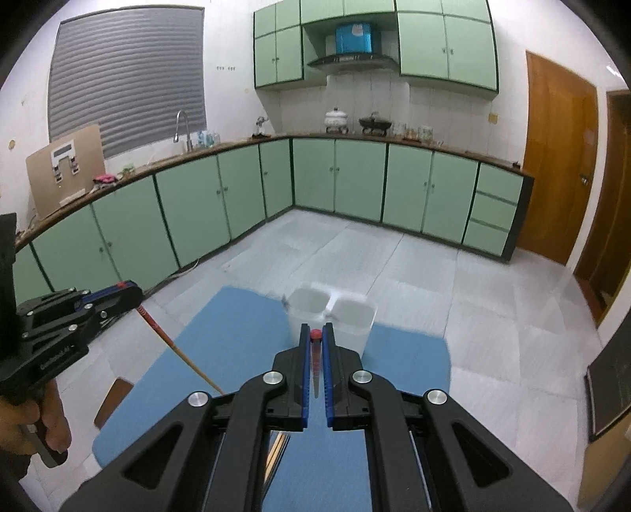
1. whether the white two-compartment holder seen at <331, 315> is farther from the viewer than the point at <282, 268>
No.
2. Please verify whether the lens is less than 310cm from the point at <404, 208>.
Yes.
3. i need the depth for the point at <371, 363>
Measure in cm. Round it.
44cm.
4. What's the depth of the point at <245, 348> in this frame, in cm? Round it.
47cm.
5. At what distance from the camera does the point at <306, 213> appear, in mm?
2410mm.
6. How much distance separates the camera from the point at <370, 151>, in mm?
1777mm.
